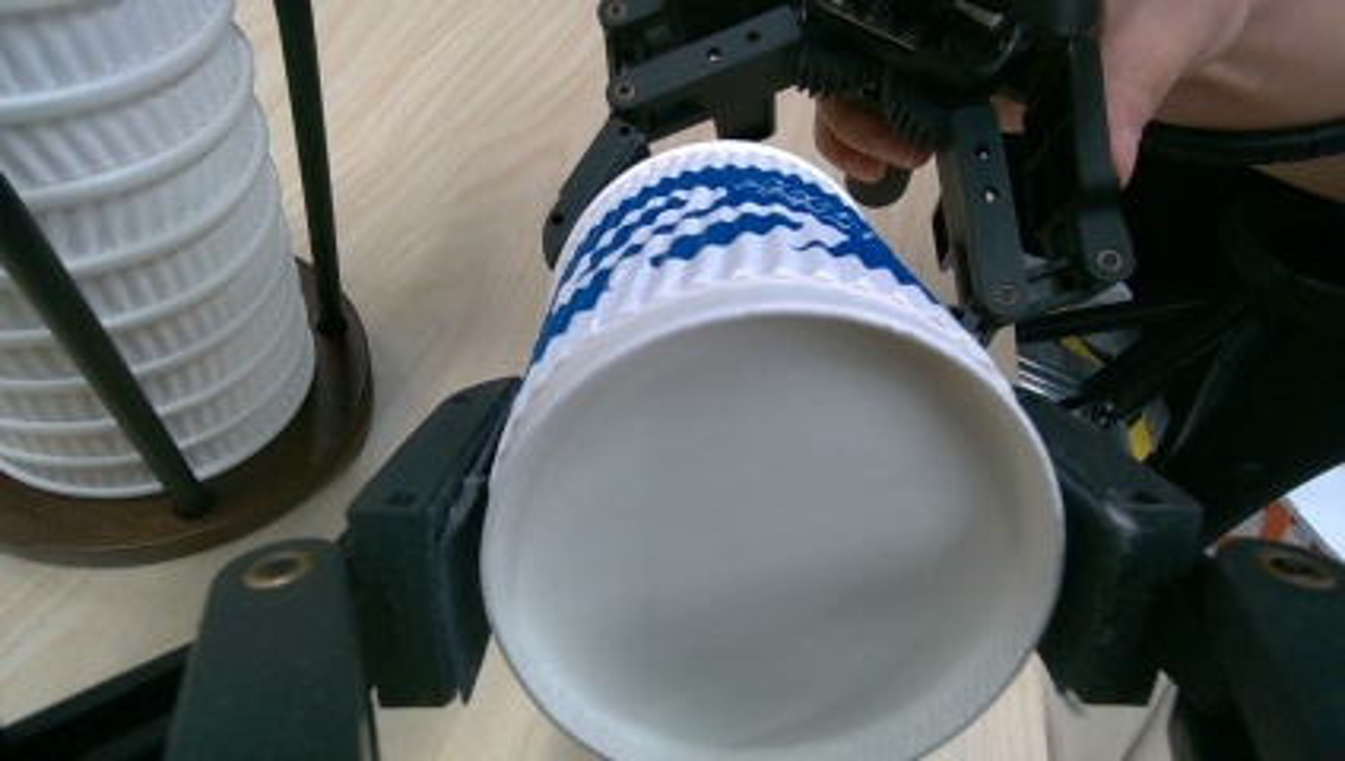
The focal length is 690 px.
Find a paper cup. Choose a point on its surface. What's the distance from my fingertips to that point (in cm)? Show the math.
Where the fingertips would meet: pixel (732, 426), depth ~ 11.4 cm
Paper cup: pixel (772, 543), depth ~ 7.2 cm
Forward = object depth - fingertip depth = 7.2 - 11.4 = -4.2 cm
Right of the fingertips ~ 0.1 cm
Down from the fingertips ~ 0.9 cm
Distance = sqrt(forward**2 + right**2 + down**2) = sqrt((-4.2)**2 + 0.1**2 + 0.9**2) = 4.3 cm
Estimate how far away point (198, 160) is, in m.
0.122
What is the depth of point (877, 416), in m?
0.067
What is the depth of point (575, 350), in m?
0.064
